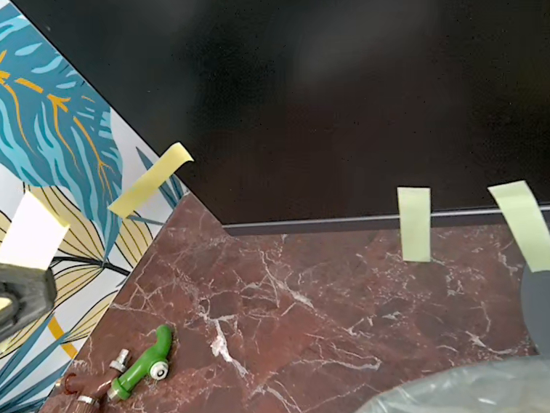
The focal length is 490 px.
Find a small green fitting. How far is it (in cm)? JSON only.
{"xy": [151, 365], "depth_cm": 61.1}
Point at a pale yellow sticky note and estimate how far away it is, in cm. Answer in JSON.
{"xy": [514, 198], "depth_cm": 29.5}
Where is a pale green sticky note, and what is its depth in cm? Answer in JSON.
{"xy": [413, 198], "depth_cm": 32.4}
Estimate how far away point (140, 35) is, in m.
0.278
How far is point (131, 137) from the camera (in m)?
0.799
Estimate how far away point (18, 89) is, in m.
0.664
